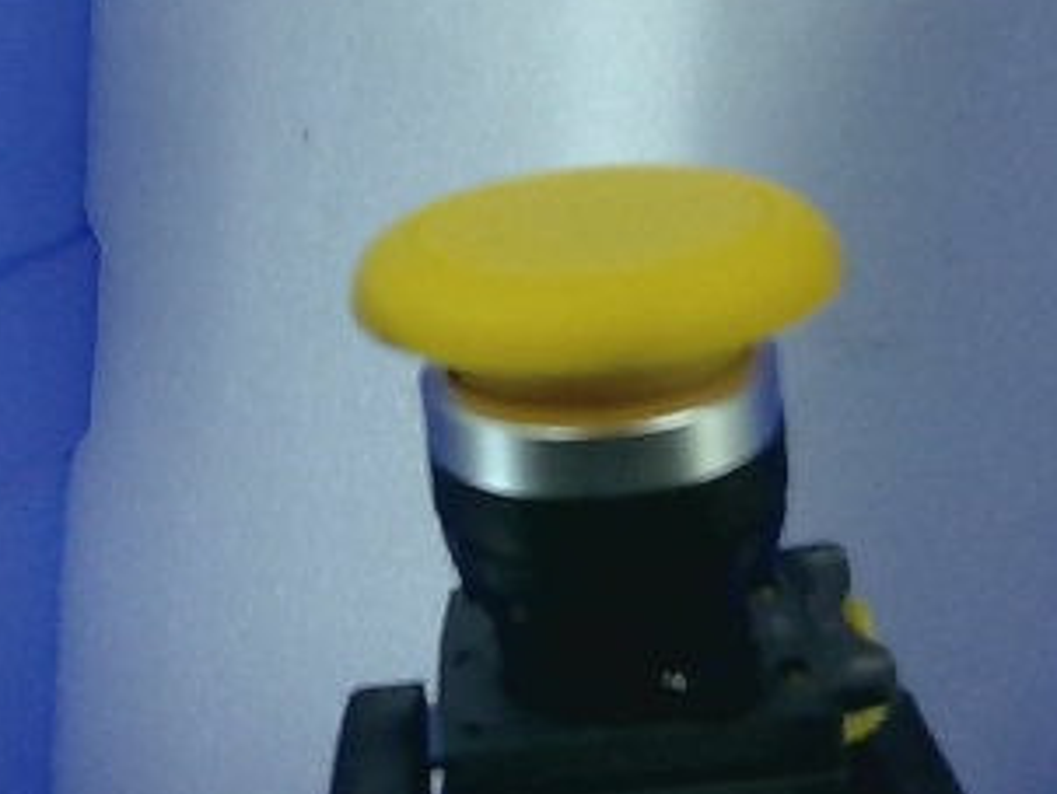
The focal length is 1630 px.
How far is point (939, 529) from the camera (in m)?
0.261
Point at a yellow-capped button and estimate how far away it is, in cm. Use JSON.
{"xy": [579, 281], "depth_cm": 13.3}
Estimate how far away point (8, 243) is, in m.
0.224
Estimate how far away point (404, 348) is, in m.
0.136
